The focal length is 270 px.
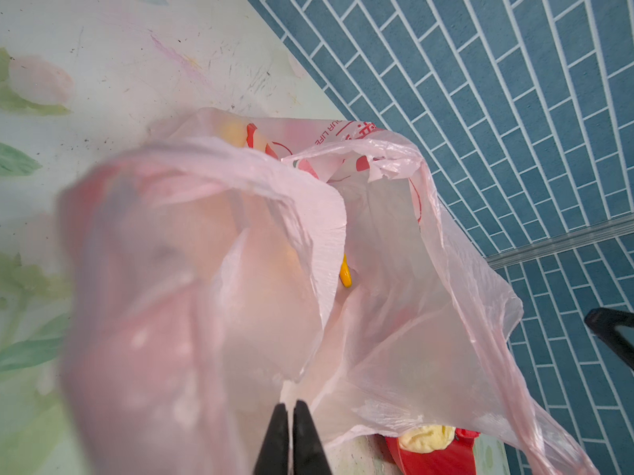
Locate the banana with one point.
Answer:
[346, 276]

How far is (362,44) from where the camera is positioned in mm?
570

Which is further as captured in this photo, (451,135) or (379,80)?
(451,135)

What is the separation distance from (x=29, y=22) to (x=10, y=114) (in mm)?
94

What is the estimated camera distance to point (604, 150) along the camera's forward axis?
0.686 m

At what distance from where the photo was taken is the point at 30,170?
0.180m

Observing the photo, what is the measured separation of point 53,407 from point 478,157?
85.6cm

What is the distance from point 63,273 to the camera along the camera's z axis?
0.172m

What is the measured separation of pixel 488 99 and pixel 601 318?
534 mm

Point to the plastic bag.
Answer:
(149,312)

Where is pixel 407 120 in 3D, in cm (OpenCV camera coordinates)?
(20.5, -25.1, 67.1)

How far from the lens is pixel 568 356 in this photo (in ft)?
2.446

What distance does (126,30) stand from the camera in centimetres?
28.8

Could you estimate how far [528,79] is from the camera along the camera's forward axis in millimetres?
593

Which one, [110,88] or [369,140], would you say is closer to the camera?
[369,140]

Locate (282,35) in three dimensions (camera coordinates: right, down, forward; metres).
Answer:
(-0.073, -0.373, 0.559)

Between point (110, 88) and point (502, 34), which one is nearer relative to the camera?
point (110, 88)

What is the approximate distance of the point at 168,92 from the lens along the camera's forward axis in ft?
0.983
